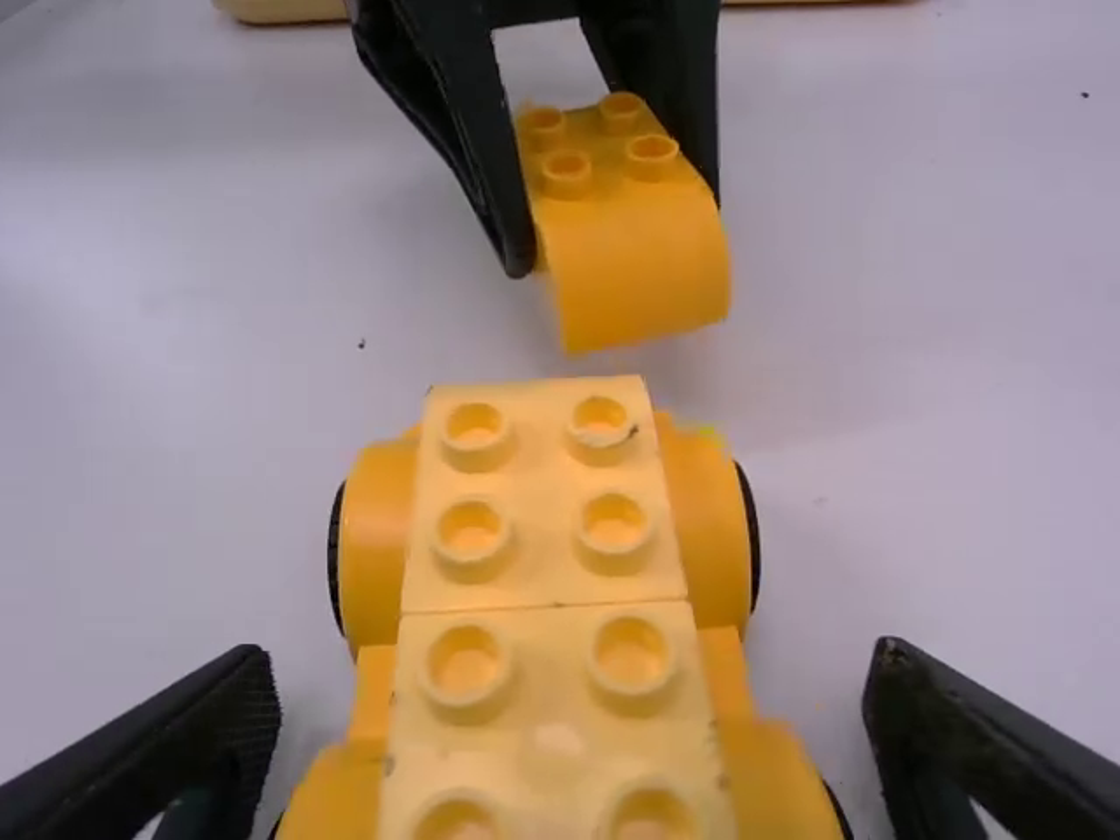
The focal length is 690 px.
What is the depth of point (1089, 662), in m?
0.109
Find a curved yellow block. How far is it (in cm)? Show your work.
Pixel: (630, 261)
Edge pixels: (537, 234), (715, 202)
Size in pixels = sqrt((715 - 537)^2 + (234 - 202)^2) = 181 px
Real size: about 3.3 cm
Depth = focal length * real size / size in pixels = 690 * 3.3 / 181 = 12.6 cm
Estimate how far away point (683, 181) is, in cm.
12.4
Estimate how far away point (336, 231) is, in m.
0.203
